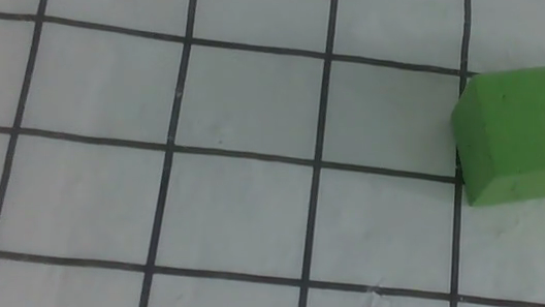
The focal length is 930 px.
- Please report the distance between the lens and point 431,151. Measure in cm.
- 31.2 centimeters
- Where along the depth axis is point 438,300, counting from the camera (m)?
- 0.295 meters
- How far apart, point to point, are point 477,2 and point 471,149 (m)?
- 0.067 meters
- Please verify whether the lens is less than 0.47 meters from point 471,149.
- yes
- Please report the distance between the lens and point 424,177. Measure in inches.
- 12.2 inches
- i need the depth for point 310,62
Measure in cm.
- 32.2 centimeters
